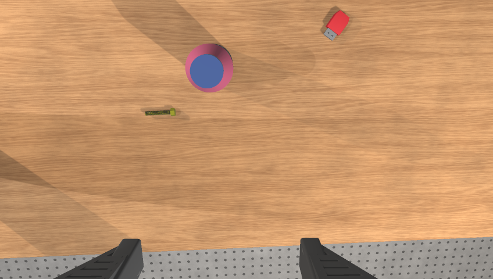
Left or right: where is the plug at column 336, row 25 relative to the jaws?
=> right
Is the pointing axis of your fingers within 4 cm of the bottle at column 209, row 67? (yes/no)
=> no
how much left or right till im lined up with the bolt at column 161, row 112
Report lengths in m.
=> 0.100 m left
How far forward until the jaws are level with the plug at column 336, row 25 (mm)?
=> approximately 298 mm
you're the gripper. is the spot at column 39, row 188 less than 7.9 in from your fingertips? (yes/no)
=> no
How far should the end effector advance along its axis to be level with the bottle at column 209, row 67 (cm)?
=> approximately 17.9 cm
